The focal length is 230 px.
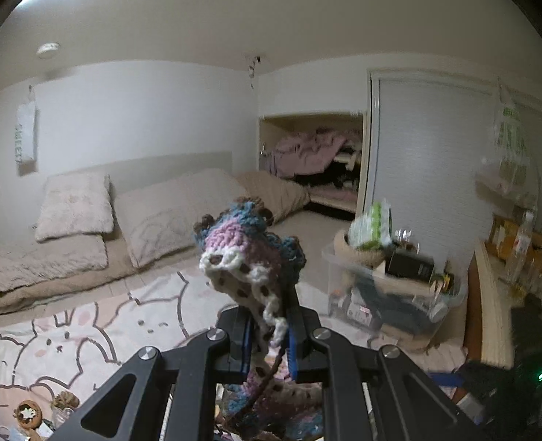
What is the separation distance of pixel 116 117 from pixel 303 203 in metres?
1.19

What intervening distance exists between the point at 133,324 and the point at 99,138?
37.33 inches

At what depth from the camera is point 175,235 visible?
875 mm

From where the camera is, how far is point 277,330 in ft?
0.27

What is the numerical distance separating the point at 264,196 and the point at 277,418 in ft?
3.97

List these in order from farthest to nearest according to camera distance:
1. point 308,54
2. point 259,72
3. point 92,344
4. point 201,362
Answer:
point 259,72 > point 308,54 > point 92,344 > point 201,362

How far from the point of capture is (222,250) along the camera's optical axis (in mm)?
87

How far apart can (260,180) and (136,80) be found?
3.255ft

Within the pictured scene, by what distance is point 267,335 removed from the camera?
0.09 metres

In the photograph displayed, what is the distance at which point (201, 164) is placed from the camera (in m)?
1.33

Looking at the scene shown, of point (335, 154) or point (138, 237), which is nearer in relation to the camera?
point (138, 237)

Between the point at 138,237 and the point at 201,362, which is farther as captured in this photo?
the point at 138,237

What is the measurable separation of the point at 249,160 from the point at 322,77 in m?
0.79

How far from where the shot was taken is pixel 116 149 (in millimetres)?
941

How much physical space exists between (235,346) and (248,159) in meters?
1.60

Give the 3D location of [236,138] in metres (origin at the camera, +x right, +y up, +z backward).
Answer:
(-0.234, 0.574, -1.474)

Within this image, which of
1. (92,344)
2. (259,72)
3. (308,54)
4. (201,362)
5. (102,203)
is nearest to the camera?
(201,362)

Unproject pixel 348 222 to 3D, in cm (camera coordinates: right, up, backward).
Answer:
(45.2, -0.7, -124.9)

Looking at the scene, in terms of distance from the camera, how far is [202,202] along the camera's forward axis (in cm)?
103.3

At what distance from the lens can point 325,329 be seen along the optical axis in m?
0.08

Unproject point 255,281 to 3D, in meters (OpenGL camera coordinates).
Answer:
(-0.006, -0.023, -0.083)

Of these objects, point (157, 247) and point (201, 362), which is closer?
point (201, 362)

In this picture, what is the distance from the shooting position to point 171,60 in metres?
0.97
